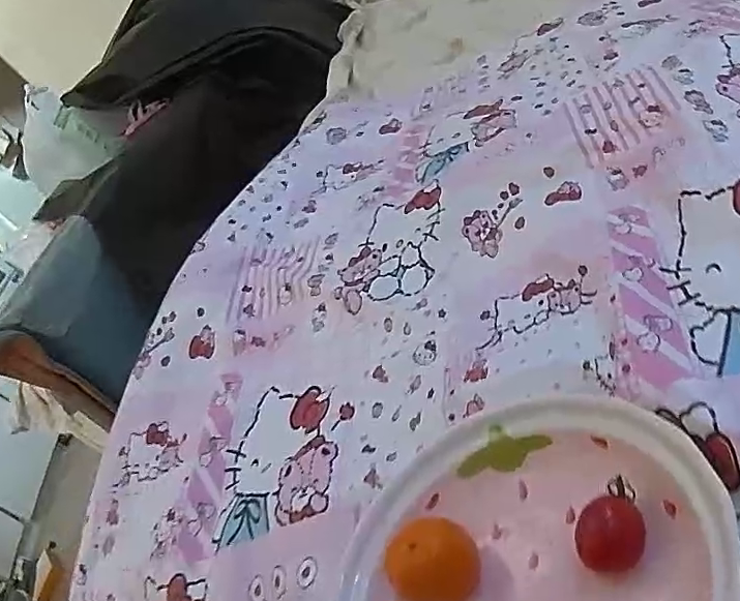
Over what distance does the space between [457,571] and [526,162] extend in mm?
325

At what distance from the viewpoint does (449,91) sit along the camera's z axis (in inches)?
29.93

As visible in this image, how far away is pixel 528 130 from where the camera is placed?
1.678 feet

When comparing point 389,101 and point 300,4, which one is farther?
point 300,4

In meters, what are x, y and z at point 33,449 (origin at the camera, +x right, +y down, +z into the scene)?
(-1.517, 0.545, 2.502)

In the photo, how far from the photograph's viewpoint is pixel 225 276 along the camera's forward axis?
59.7cm

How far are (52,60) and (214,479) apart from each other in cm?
159.4

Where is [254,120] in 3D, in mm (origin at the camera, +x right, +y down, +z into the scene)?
(-212, -323, 1094)

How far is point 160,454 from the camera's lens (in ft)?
1.616

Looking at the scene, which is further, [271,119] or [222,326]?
[271,119]

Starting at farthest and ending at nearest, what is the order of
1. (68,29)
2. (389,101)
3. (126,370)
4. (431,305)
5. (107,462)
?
(68,29) > (389,101) > (126,370) > (107,462) > (431,305)

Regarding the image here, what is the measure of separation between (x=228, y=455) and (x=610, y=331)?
0.287 m

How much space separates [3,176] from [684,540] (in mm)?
3404

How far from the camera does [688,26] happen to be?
0.474 metres

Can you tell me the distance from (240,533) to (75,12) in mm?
1622

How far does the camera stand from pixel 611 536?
23.1cm

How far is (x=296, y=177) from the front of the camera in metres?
0.705

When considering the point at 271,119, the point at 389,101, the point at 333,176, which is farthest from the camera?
the point at 271,119

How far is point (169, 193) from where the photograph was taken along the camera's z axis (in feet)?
2.678

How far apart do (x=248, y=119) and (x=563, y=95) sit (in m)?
0.697

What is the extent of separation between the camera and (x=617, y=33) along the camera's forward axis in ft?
1.820

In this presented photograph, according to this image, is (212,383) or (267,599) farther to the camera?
(212,383)

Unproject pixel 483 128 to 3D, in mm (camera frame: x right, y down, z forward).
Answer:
(95, -158, 558)
